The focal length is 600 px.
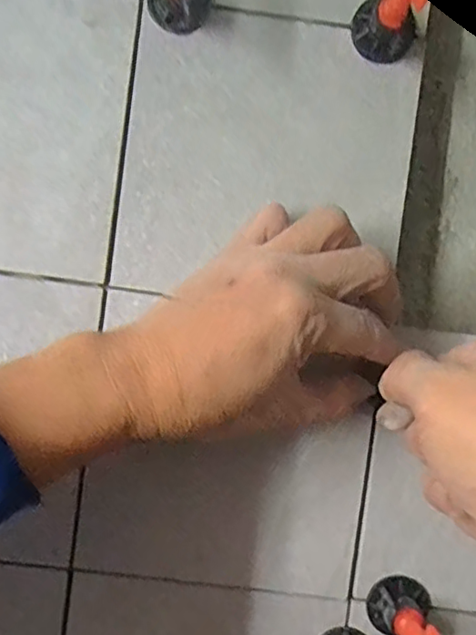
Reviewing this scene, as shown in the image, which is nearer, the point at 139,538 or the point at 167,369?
the point at 167,369

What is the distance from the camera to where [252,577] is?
1.044ft

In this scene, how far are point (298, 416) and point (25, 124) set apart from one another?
0.210 metres

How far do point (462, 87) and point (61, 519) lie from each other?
326 millimetres

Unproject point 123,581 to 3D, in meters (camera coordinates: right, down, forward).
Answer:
(-0.062, 0.143, 0.317)

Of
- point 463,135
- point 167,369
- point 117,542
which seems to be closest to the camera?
point 167,369

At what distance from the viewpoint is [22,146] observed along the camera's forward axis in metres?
0.322

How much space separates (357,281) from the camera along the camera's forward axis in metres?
0.274

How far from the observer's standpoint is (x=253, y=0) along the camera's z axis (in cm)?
32.3

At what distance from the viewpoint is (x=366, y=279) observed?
0.901 feet

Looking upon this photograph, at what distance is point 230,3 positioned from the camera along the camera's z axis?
321 mm

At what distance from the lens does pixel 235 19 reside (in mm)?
322

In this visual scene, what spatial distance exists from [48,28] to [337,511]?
11.71 inches

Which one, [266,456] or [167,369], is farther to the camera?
[266,456]

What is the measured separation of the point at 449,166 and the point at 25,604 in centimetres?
33.7

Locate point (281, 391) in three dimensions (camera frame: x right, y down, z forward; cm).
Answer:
(1.9, 3.3, 26.3)

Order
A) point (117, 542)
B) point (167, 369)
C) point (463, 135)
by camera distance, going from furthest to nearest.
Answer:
1. point (463, 135)
2. point (117, 542)
3. point (167, 369)

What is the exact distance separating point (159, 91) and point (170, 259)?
0.087 metres

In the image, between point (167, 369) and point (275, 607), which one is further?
point (275, 607)

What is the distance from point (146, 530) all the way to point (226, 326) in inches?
5.38

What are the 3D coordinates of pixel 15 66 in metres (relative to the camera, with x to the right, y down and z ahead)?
(-0.118, -0.132, 0.323)

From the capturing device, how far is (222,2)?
32.0 cm

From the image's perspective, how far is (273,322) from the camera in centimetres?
24.5
